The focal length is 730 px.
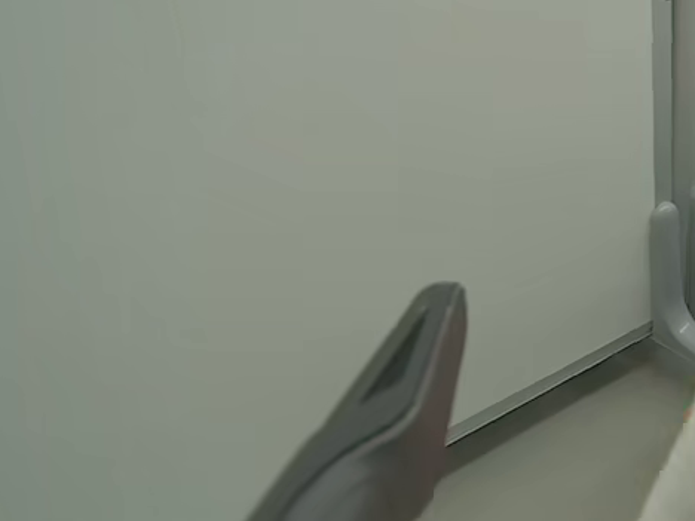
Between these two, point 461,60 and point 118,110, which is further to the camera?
point 461,60

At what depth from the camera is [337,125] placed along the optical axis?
24.17 inches

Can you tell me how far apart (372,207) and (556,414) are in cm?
38.2

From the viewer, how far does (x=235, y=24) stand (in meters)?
0.559

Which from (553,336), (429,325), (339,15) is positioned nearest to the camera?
(429,325)

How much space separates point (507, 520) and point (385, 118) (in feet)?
1.391

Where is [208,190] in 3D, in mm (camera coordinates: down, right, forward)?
(-52, -97, 597)

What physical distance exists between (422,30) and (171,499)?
17.66 inches

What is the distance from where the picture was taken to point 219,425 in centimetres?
67.2

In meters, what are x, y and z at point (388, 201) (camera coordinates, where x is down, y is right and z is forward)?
(-0.052, 0.037, 0.654)

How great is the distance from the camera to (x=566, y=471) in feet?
2.530

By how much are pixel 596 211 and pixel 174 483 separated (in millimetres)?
477

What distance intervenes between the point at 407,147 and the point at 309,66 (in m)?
0.107

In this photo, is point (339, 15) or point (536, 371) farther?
point (536, 371)

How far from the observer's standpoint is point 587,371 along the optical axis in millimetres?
906

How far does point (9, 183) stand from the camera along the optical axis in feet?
1.795

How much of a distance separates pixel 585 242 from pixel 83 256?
1.539 ft

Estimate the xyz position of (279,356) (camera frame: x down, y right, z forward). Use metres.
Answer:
(0.083, -0.054, 0.669)

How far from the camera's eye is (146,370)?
2.063ft

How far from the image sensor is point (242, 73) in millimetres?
574

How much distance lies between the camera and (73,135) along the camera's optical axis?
55.0cm

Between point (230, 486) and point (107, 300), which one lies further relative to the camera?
point (230, 486)

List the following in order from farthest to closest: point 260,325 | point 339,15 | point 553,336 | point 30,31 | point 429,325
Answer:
point 553,336 > point 260,325 > point 339,15 > point 30,31 > point 429,325
